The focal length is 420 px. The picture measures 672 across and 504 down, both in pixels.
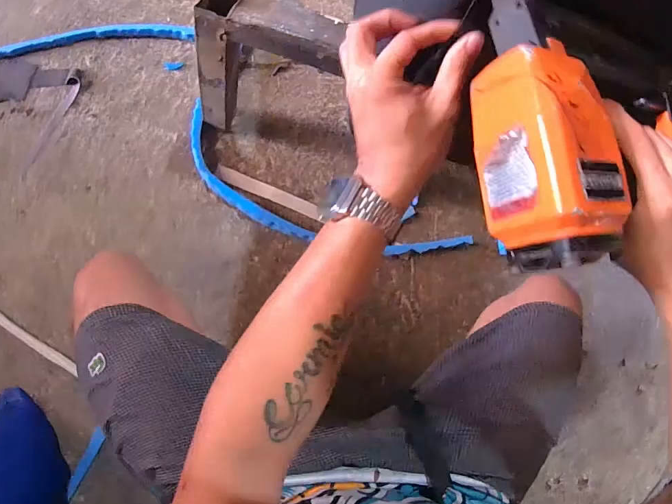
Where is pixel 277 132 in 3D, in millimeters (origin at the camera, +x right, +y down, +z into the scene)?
(-119, -234, 800)

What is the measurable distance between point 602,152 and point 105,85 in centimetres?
88.2

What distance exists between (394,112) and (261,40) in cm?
31.4

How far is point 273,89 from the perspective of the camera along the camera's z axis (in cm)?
81.6

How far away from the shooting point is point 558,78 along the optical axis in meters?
0.16

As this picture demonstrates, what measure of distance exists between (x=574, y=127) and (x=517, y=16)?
0.266 feet

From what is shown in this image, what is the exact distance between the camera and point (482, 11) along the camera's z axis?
0.695ft

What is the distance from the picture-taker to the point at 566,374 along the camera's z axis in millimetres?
451

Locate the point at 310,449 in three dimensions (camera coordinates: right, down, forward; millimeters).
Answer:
(-33, 210, 417)

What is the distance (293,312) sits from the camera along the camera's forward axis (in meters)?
0.27

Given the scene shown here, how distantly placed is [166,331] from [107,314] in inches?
2.63

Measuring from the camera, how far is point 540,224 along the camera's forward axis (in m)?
0.16

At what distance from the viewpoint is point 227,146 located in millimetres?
766

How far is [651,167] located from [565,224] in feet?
0.26

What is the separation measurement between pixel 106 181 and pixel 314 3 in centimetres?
60.4

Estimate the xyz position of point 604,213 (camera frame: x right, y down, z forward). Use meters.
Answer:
(0.112, -0.019, 0.151)

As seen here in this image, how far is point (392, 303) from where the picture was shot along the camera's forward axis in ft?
2.59

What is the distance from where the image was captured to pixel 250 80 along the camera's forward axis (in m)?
0.81
